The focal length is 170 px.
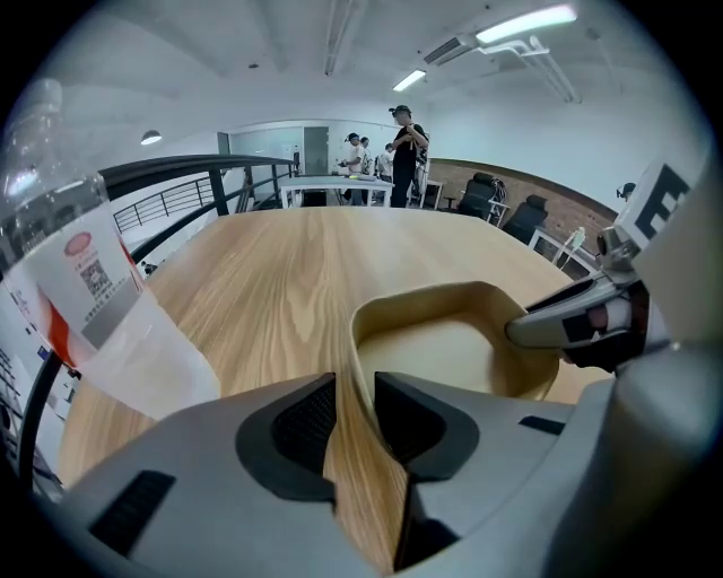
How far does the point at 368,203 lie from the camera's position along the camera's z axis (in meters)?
2.301

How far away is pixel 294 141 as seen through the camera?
12.876ft

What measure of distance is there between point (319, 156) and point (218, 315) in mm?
6203

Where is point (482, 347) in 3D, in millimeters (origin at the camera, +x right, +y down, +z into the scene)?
(122, 57, 141)

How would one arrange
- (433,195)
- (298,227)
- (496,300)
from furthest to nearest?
(433,195)
(298,227)
(496,300)

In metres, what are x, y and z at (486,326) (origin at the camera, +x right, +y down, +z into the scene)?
(0.134, 0.039, 0.152)

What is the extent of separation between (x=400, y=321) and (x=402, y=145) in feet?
7.813

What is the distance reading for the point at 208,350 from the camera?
0.450 feet

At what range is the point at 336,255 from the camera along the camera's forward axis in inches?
11.88

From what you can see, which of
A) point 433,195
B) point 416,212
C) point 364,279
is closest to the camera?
point 364,279

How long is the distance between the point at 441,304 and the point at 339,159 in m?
5.751

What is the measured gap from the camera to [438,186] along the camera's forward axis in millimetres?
3817

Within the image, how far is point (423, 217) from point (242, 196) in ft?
14.241

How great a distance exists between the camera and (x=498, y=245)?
17.63 inches

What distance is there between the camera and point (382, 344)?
0.143 metres

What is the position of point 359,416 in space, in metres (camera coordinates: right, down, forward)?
(0.001, 0.098, 0.114)

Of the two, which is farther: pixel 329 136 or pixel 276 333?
pixel 329 136

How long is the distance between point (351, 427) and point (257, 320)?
14.7 cm

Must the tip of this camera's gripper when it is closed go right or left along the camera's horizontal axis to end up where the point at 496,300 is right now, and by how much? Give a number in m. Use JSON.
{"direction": "right", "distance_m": 0.133}

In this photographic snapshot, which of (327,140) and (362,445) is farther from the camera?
(327,140)

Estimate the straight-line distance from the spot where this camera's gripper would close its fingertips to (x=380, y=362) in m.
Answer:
0.026

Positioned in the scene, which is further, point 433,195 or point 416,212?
point 433,195

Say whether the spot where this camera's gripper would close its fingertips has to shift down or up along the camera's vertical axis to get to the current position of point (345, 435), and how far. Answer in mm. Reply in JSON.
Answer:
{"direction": "down", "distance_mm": 52}

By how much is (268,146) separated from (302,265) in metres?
5.985

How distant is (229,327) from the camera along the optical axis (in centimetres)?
16.4

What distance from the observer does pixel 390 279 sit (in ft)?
0.837

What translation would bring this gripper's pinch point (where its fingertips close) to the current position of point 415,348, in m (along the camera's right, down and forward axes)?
(0.042, -0.001, 0.032)
